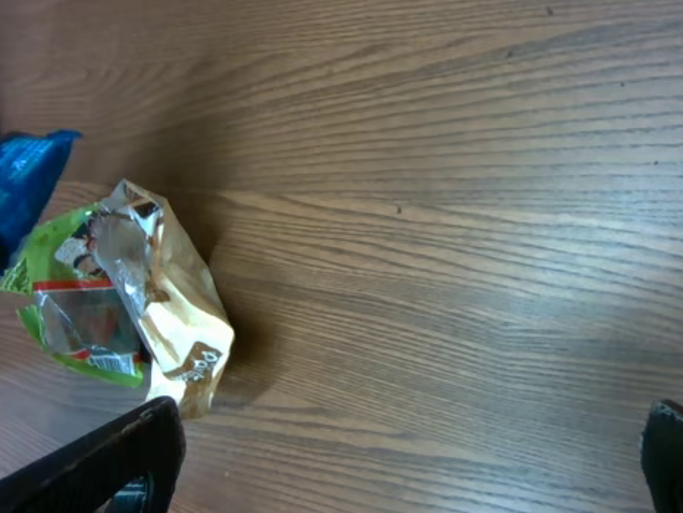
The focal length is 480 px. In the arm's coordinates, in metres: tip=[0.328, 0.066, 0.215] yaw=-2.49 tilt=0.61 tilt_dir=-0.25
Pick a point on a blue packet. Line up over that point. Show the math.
Blue packet: at (0, 183)
Spot straight below the gripper: (554, 317)
Gap right in the image ≈ -0.313 m
Gap up in the image ≈ 0.083 m
Image right, in the arm's axes = (cos(yaw), sin(yaw)) = (cos(-2.49), sin(-2.49)) = (-0.795, -0.606)
Image up, in the arm's axes = (-sin(yaw), cos(yaw)) = (0.606, -0.795)
Move = gap right × image right + gap up × image up = -0.313 × (-0.795, -0.606) + 0.083 × (0.606, -0.795) = (0.299, 0.124) m
Target = tip + move = (0.328, 0.066) + (0.299, 0.124) = (0.627, 0.190) m
Length of the move = √(0.299² + 0.124²) = 0.324 m
Lined up before the move (within 0.02 m)? 0.324 ≥ 0.02, so no
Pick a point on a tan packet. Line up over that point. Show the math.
Tan packet: at (147, 257)
Spot straight below the gripper: (554, 317)
Gap right in the image ≈ -0.297 m
Gap up in the image ≈ 0.038 m
Image right, in the arm's axes = (cos(yaw), sin(yaw)) = (cos(-2.49), sin(-2.49)) = (-0.795, -0.606)
Image up, in the arm's axes = (-sin(yaw), cos(yaw)) = (0.606, -0.795)
Move = gap right × image right + gap up × image up = -0.297 × (-0.795, -0.606) + 0.038 × (0.606, -0.795) = (0.259, 0.150) m
Target = tip + move = (0.328, 0.066) + (0.259, 0.150) = (0.587, 0.216) m
Length of the move = √(0.259² + 0.150²) = 0.299 m
Lined up before the move (within 0.02 m)? 0.299 ≥ 0.02, so no
